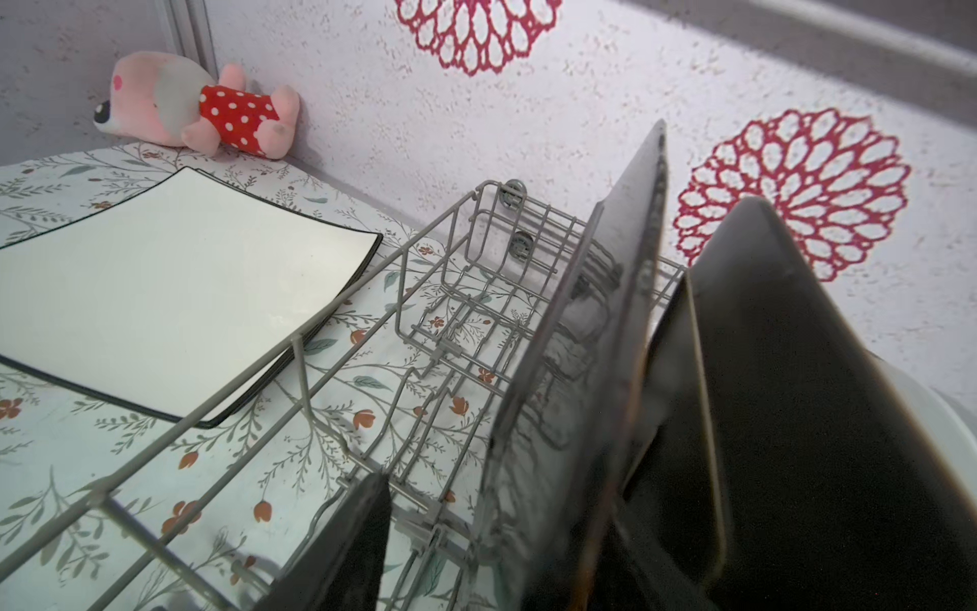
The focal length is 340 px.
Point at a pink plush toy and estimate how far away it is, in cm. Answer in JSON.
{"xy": [168, 107], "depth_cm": 39.1}
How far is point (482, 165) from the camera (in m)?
0.418
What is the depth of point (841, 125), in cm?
28.1
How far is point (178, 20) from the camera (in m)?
0.455
